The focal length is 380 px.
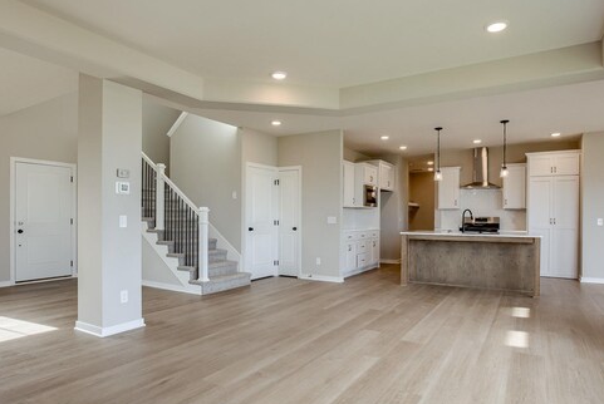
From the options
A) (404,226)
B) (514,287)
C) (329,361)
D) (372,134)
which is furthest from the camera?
(404,226)

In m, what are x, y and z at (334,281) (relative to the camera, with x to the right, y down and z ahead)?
(0.58, 1.42, 6.64)

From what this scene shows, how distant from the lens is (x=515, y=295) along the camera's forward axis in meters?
5.61

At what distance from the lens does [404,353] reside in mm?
3211

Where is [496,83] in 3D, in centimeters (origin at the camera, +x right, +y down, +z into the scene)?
(214, -130, 429)

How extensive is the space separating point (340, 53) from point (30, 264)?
6.30m

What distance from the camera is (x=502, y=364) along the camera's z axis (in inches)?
117

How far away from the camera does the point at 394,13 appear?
3.32 meters

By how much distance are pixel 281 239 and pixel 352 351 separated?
4.21 metres

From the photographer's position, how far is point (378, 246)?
29.3 ft

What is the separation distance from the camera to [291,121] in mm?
6151

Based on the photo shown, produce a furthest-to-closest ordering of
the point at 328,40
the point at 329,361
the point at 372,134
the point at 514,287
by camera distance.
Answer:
the point at 372,134 > the point at 514,287 > the point at 328,40 > the point at 329,361

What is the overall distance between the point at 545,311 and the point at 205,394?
4.30 meters

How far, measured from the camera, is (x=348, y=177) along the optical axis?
762cm

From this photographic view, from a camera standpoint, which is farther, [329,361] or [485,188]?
[485,188]

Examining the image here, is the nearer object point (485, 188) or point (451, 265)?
point (451, 265)

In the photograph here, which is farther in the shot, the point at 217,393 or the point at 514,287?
the point at 514,287

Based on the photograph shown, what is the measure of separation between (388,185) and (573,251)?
3916mm

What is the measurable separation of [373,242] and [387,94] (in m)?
4.34

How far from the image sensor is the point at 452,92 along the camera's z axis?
14.9 ft

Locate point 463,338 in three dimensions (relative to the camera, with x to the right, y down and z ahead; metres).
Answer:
(1.57, 1.32, 3.62)

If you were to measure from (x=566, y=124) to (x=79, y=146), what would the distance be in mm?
7084

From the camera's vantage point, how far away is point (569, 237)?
23.8 ft
